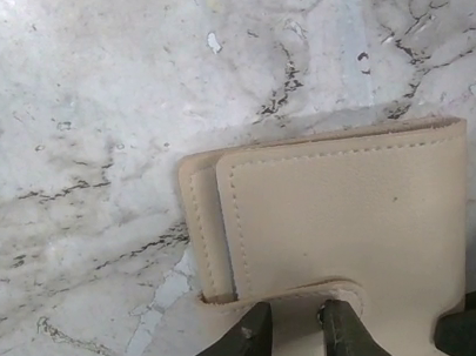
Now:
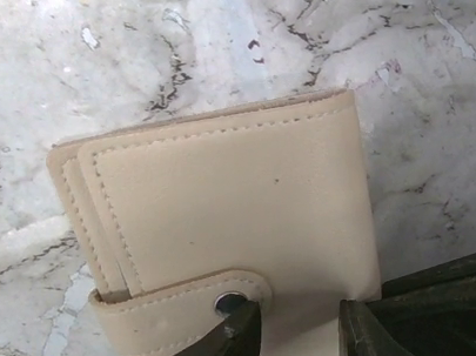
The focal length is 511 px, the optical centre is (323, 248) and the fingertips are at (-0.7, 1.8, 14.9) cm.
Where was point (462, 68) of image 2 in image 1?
out of view
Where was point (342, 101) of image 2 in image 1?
[459, 129]
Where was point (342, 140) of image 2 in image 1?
[456, 164]
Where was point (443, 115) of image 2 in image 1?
out of view
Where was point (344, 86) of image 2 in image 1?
[441, 100]
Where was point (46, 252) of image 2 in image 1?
[144, 248]
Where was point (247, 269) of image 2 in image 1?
[352, 280]
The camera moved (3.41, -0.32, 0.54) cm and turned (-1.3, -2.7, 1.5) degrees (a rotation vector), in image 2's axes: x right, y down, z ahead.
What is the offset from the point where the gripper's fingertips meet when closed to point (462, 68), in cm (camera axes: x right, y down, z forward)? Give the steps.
Same point in image 1: out of view, so can't triangulate
Depth ≈ 14.5 cm
Right of the camera = (x − centre x) × depth ÷ focal length = (462 − 323) × 14.5 ÷ 511 = 3.9 cm
Down from the camera = (y − centre y) × depth ÷ focal length = (68 − 248) × 14.5 ÷ 511 = -5.1 cm
Offset = (right, down, depth) − fingertips = (3.9, -5.1, 14.5) − (-0.7, 1.8, 14.9) = (4.6, -6.9, -0.4) cm
Would the fingertips close on that exact spot? no
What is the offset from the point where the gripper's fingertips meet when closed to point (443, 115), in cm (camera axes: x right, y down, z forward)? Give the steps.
Same point in image 1: out of view, so can't triangulate
Depth ≈ 15.0 cm
Right of the camera = (x − centre x) × depth ÷ focal length = (443 − 323) × 15.0 ÷ 511 = 3.5 cm
Down from the camera = (y − centre y) × depth ÷ focal length = (115 − 248) × 15.0 ÷ 511 = -3.9 cm
Offset = (right, down, depth) − fingertips = (3.5, -3.9, 15.0) − (-0.7, 1.8, 14.9) = (4.2, -5.7, 0.1) cm
Would the fingertips close on that exact spot? no
